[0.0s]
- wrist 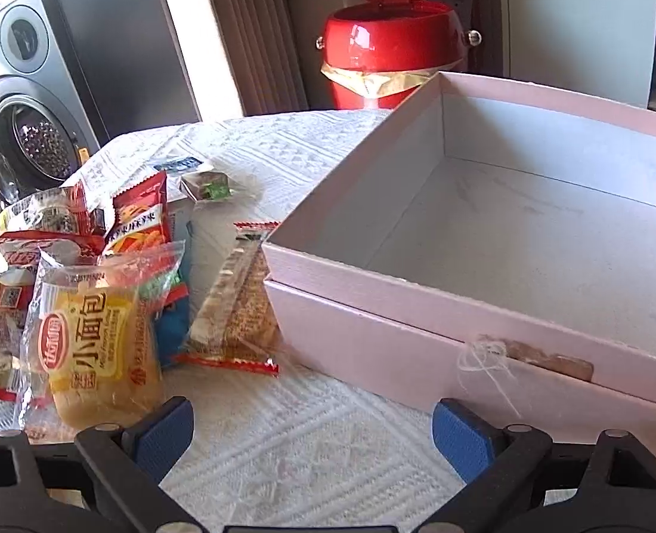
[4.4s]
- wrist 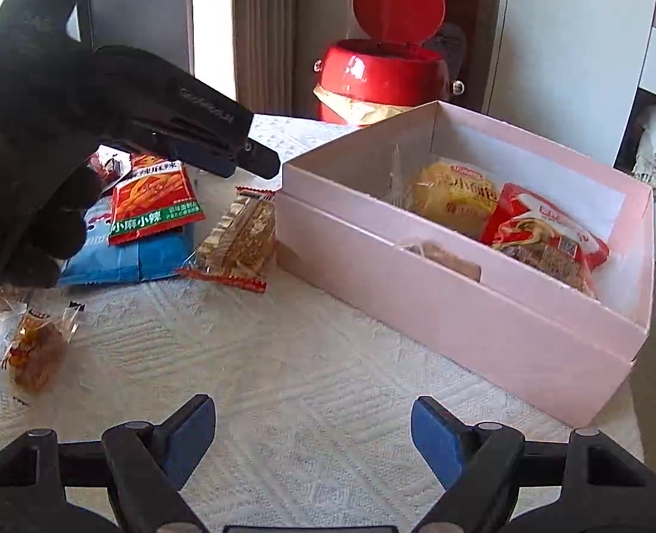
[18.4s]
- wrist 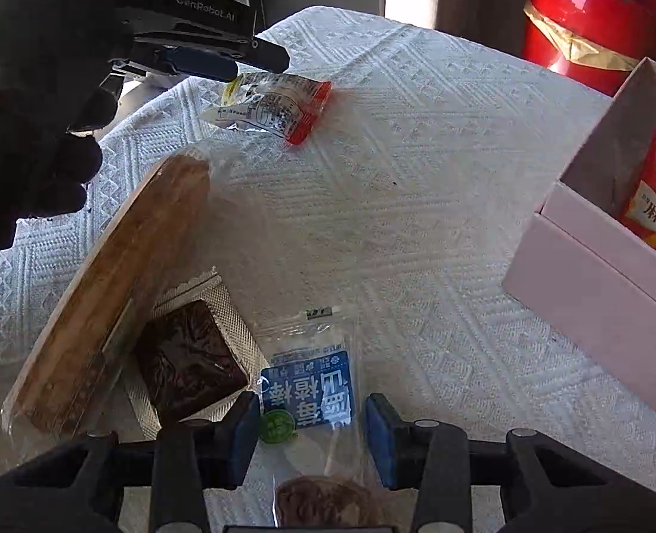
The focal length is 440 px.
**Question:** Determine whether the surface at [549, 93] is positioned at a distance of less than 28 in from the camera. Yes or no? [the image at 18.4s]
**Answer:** yes

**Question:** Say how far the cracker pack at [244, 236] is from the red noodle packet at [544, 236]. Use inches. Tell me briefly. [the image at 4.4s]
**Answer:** Close to 7.2 in.

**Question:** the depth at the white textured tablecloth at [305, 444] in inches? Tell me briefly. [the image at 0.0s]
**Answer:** Depth: 6.4 in.

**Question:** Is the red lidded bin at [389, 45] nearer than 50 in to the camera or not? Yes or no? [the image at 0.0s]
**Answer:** yes

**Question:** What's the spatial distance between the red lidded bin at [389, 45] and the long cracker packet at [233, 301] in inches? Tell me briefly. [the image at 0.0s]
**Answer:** Approximately 22.9 in.

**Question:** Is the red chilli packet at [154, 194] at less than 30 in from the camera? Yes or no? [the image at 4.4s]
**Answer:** yes

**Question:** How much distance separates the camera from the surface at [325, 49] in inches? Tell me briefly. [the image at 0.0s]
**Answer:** Maybe 28.2 in.

